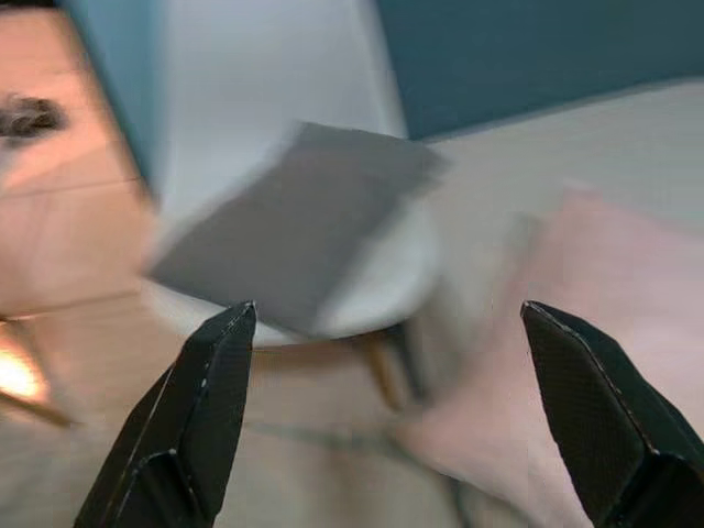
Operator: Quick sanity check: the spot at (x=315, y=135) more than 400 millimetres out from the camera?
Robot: yes
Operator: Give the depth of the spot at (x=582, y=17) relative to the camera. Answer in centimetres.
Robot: Close to 85.0 centimetres.
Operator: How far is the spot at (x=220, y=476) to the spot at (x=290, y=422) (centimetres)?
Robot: Best guess: 92.9 centimetres.
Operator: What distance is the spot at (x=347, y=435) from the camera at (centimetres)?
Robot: Around 93.1 centimetres.
